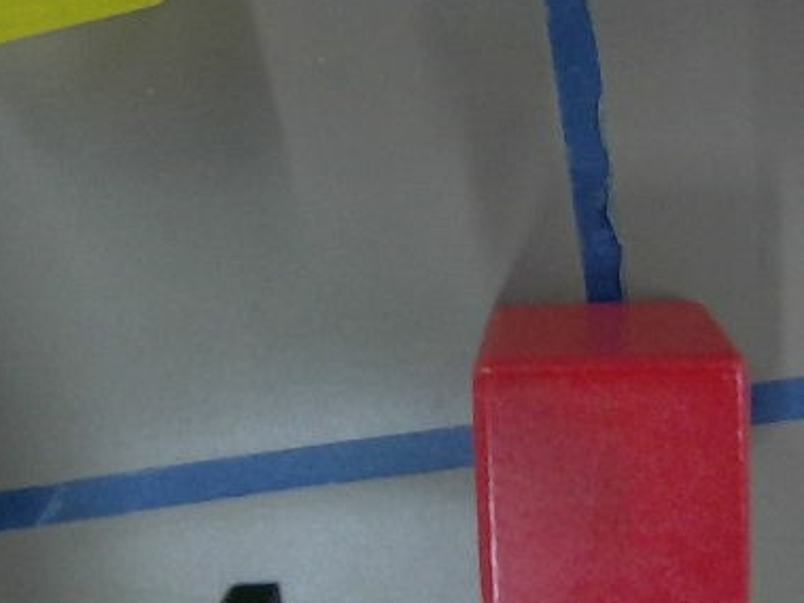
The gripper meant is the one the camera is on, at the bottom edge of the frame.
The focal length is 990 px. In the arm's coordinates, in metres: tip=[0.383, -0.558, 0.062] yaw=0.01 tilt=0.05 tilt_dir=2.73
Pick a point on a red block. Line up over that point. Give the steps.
Red block: at (612, 457)
Going straight down, the gripper lands at: (573, 556)
Gap right in the image: about 0.007 m
Gap up in the image: about 0.019 m
Image right, in the arm's axes = (cos(yaw), sin(yaw)) = (cos(0.01), sin(0.01)) = (1.000, 0.010)
Image up, in the arm's axes = (-sin(yaw), cos(yaw)) = (-0.010, 1.000)
Move = gap right * image right + gap up * image up = 0.007 * (1.000, 0.010) + 0.019 * (-0.010, 1.000) = (0.007, 0.019) m
Goal = tip + move = (0.383, -0.558) + (0.007, 0.019) = (0.390, -0.539) m
Distance to move = sqrt(0.007^2 + 0.019^2) = 0.02025 m
Already lined up (within 0.02 m)? 0.02025 >= 0.02, so no
